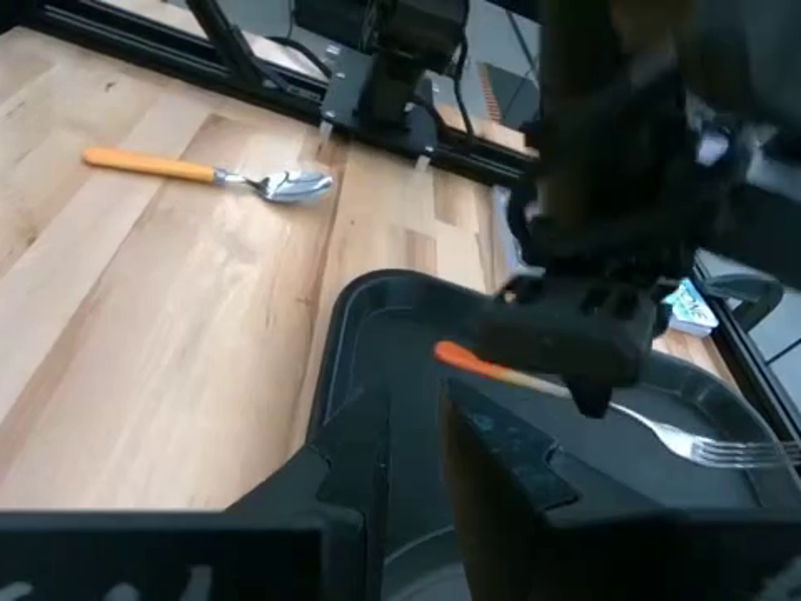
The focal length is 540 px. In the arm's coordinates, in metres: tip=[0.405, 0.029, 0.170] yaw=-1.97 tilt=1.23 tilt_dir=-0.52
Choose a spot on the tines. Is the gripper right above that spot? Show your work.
Tines: pixel (731, 449)
Going straight down, the gripper lands: below the image
Gap right in the image ≈ 0.345 m
Gap up in the image ≈ 0.167 m
Image right, in the arm's axes = (cos(yaw), sin(yaw)) = (cos(-1.97), sin(-1.97)) = (-0.389, -0.921)
Image up, in the arm's axes = (-sin(yaw), cos(yaw)) = (0.921, -0.389)
Move = gap right * image right + gap up * image up = 0.345 * (-0.389, -0.921) + 0.167 * (0.921, -0.389) = (0.020, -0.383) m
New position = tip + move = (0.405, 0.029) + (0.020, -0.383) = (0.425, -0.354) m
Distance to move = sqrt(0.020^2 + (-0.383)^2) = 0.384 m
Lined up (within 0.02 m)? 0.384 >= 0.02, so no
